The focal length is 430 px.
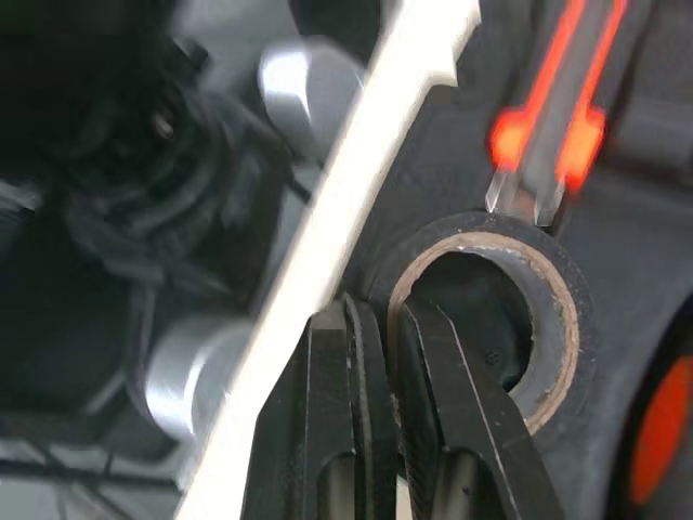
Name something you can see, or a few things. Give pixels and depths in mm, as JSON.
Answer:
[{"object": "black tape roll", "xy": [554, 325], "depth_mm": 95}]

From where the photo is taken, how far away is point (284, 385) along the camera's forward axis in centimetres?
6.7

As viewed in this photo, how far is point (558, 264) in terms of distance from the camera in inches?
3.76

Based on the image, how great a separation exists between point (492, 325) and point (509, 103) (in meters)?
0.069

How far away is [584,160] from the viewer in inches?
4.58

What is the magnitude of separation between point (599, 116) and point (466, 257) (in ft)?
0.194

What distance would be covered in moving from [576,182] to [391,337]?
71 mm

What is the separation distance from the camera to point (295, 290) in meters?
0.133

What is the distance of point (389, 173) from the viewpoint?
13.8 centimetres

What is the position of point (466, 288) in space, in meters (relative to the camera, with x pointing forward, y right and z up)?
(0.109, 0.030, -0.007)

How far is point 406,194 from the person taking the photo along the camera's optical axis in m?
0.129

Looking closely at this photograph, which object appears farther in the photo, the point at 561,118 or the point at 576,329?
the point at 561,118

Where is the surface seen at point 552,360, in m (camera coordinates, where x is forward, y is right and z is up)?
(0.094, 0.045, -0.022)

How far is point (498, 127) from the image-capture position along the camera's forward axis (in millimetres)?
126

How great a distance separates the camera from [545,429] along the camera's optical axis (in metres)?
0.089

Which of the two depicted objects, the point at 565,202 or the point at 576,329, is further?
the point at 565,202

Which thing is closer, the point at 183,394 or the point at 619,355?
the point at 619,355

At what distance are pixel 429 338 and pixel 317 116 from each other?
30.5 centimetres
